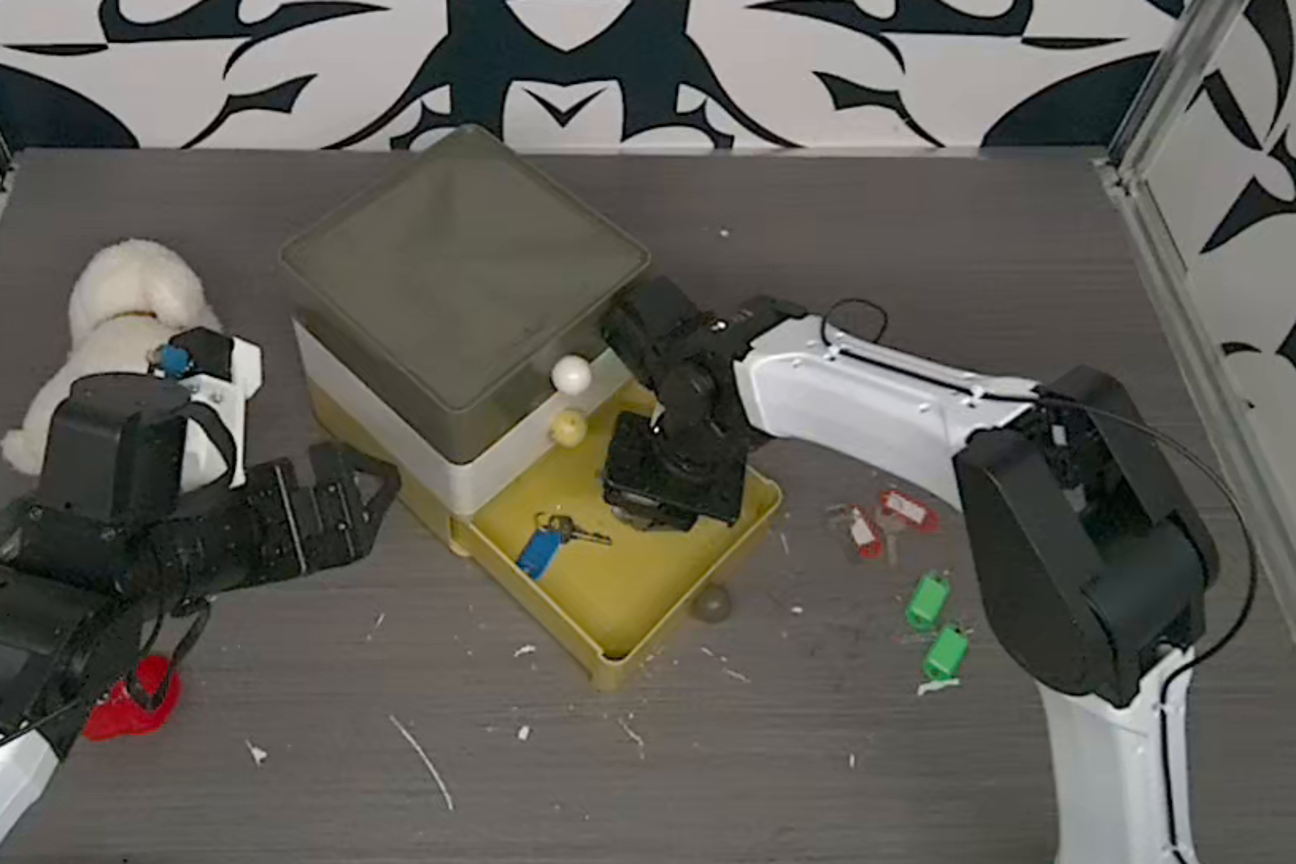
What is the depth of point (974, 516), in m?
0.553
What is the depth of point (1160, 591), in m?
0.550
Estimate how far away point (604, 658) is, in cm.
84.3
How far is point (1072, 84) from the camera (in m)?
1.196
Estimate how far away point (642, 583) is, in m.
0.917
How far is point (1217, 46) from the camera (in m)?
1.138
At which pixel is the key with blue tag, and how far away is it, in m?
(545, 540), 0.955 m
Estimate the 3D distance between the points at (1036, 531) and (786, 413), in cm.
17.8
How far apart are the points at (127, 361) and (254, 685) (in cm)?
26.5
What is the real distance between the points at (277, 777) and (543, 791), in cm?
18.8
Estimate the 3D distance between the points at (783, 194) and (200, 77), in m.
0.608
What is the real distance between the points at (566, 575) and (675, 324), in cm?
24.9
